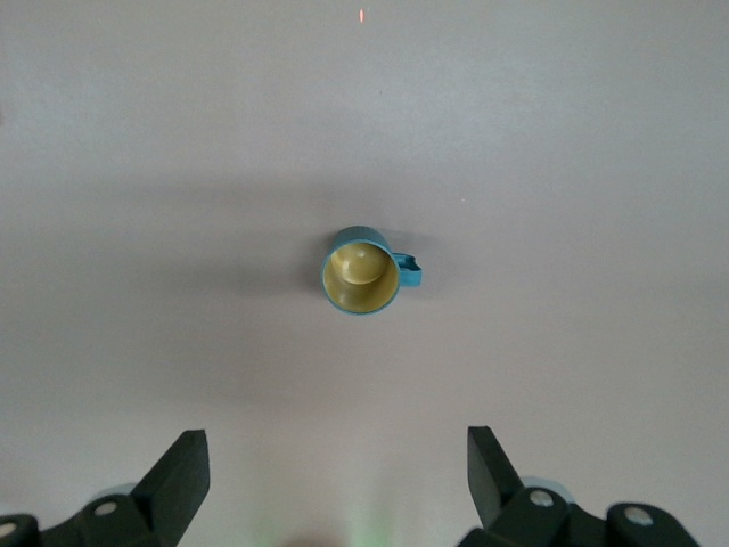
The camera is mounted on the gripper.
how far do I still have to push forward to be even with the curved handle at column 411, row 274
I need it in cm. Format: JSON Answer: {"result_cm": 30.7}
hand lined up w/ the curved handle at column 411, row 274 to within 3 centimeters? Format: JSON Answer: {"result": false}
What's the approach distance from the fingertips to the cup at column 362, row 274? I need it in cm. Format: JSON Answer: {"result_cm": 37.4}
